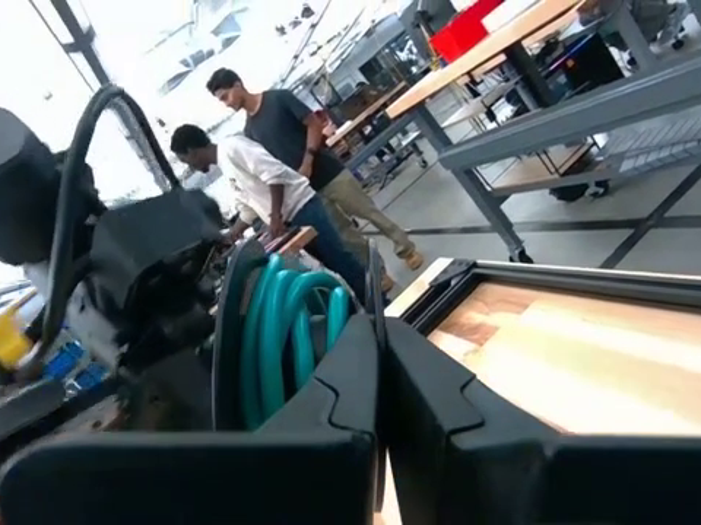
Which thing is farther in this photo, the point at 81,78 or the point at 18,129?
the point at 81,78

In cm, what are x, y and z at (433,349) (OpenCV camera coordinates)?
(1.5, 1.6, 8.6)

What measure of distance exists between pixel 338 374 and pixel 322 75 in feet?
17.938

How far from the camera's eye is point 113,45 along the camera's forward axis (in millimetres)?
4098

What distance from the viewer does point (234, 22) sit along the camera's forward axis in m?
4.825

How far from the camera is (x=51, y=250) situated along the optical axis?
0.232m

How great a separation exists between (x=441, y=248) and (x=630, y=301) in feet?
9.105

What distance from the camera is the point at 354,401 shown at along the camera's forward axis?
66mm

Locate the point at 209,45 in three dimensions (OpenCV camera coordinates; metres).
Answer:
(-1.480, -2.275, 4.803)

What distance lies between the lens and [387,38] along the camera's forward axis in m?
4.965

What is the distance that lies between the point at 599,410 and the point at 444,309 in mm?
311

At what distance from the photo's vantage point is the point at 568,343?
0.465 meters

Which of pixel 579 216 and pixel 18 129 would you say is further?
pixel 579 216

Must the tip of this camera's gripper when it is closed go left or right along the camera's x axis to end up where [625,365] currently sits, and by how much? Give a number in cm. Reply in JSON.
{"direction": "right", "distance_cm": 22.2}

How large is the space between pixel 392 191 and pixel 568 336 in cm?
487.7

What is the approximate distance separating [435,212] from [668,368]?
11.857 feet

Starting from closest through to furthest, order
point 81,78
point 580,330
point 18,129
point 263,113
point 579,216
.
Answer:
point 18,129, point 580,330, point 579,216, point 263,113, point 81,78

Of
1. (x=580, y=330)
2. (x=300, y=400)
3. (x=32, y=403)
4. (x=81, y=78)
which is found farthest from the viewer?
(x=81, y=78)

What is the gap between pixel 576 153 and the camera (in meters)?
1.696

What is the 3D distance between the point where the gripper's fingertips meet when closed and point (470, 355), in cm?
47.8

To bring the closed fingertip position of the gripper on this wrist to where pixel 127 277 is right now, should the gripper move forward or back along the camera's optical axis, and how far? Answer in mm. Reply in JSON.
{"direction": "forward", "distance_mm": 101}

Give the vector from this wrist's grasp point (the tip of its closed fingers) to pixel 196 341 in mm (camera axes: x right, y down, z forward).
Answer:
(-86, 24, 129)

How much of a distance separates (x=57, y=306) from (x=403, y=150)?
5.508 meters

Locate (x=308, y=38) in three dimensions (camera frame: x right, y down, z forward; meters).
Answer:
(-0.455, -2.428, 5.007)

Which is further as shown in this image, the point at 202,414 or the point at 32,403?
the point at 202,414

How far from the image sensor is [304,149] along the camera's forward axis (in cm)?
280.2

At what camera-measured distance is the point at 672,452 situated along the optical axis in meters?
0.034
